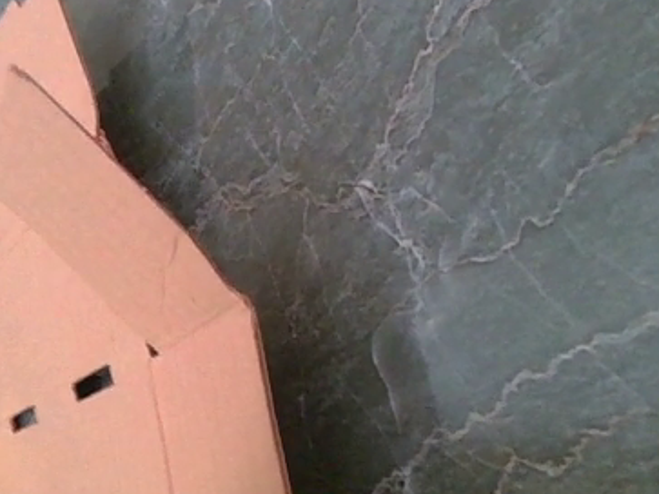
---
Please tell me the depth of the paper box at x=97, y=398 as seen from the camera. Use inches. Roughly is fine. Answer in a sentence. The paper box at x=97, y=398 sits about 6 inches away.
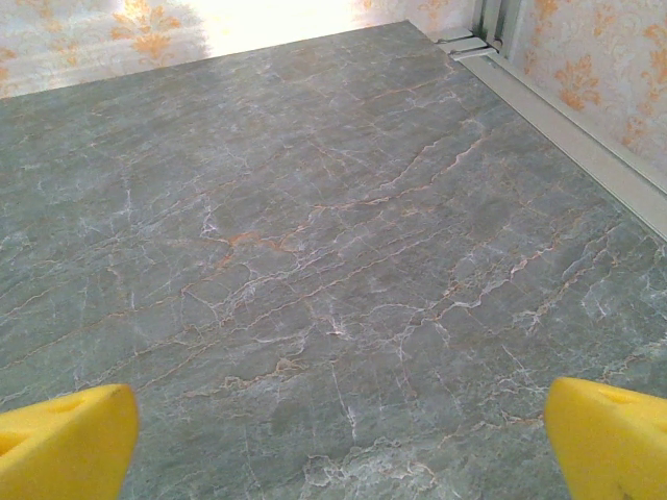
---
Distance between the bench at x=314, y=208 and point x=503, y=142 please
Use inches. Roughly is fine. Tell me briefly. About 5 inches apart.
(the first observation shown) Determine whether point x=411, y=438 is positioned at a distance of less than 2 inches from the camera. No
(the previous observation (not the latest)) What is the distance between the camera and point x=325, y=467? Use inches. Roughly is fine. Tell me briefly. 4 inches or so.
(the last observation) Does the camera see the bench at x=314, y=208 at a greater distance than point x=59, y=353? Yes
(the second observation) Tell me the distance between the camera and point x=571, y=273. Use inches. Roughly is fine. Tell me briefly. Approximately 8 inches.
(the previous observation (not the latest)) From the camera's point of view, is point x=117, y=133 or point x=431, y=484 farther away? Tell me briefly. point x=117, y=133
